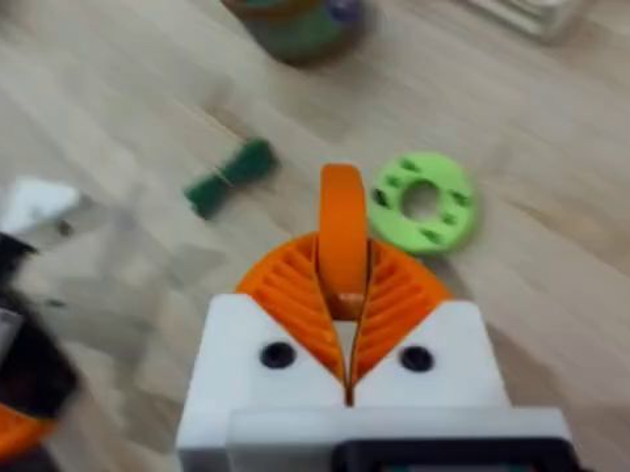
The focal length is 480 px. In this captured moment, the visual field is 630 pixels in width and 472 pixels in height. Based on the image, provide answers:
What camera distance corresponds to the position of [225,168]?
1.529 ft

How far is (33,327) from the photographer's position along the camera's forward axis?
20.39 inches

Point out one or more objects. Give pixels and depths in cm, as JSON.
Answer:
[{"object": "green disc", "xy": [423, 201], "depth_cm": 41.6}]

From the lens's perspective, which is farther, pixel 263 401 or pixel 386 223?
pixel 386 223

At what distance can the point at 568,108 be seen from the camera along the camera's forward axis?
1.314 ft

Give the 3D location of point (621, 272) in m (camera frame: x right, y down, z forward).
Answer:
(0.229, 0.027, 0.350)

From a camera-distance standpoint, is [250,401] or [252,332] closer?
[250,401]

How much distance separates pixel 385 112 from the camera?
45.7 centimetres

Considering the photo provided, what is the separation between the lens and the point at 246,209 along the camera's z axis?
478mm

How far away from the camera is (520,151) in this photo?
0.403m

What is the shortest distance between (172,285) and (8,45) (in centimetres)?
45.3

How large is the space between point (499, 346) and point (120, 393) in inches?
13.82

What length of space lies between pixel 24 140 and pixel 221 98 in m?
0.274

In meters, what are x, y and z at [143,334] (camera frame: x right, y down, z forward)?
(-0.167, 0.097, 0.479)

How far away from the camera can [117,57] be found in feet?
1.945

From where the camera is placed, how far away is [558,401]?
337 mm

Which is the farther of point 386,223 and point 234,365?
point 386,223

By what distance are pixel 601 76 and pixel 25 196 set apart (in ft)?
1.507
